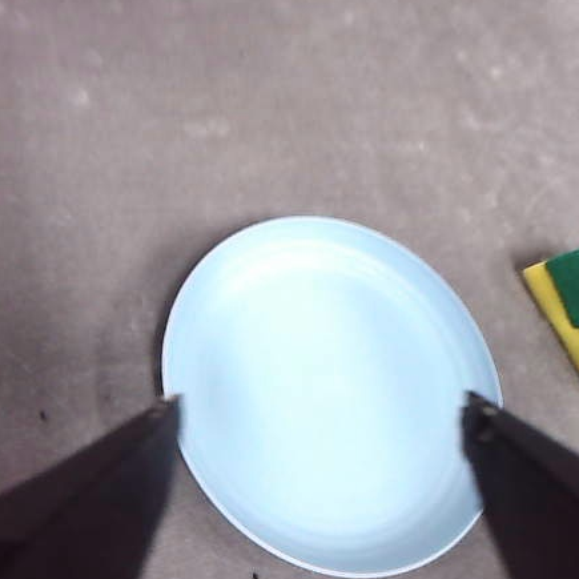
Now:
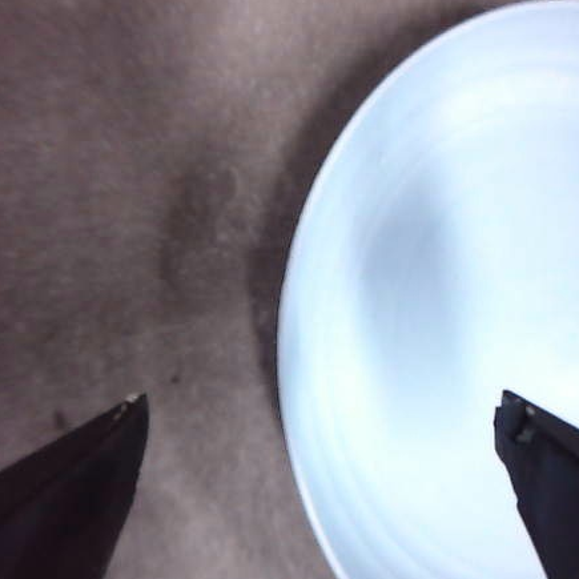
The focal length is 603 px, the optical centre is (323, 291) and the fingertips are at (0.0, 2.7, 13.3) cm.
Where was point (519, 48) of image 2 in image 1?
[289, 238]
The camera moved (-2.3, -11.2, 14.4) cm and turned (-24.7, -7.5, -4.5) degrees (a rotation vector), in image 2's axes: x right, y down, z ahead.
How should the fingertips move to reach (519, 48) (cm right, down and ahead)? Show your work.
In image 1: (289, 238)
Lens distortion: small
Corrected for the turn = (289, 238) rotated by (24.7, 7.5, 4.5) degrees = (386, -53)
Shift in x = 386 - 519 = -133 px
Pixels from centre = 386 - 323 = 63 px
Depth = (focal length * move right - pixels from centre * move ahead) / shift = (603 * (-2.3) - 63 * 14.4) / (-133) = (-1386.9 - 907.2) / (-133) = -2294.1 / (-133) = 17.2 cm
Right of the camera = (x - centre x) * depth / focal length = (519 - 323) * 17.2 / 603 = 5.6 cm
Down from the camera = (y - centre y) * depth / focal length = (48 - 291) * 17.2 / 603 = -6.9 cm
Offset = (right, down, depth) - fingertips = (5.6, -6.9, 17.2) - (0.0, 2.7, 13.3) = (5.6, -9.6, 3.9) cm
Between the fingers? no
